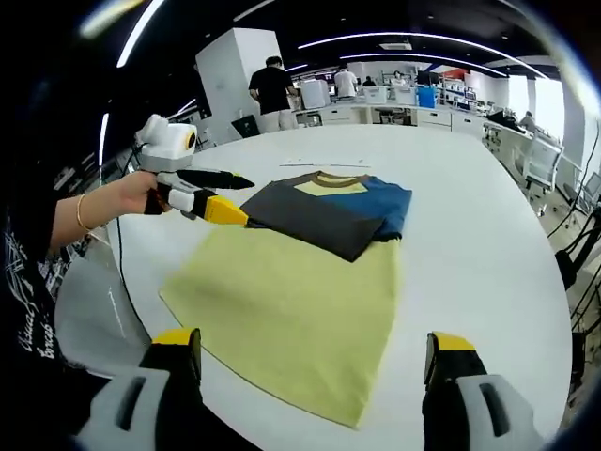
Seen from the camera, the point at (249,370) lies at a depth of 0.171 m.
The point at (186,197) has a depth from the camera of 0.174 m.
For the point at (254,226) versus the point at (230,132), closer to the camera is the point at (254,226).
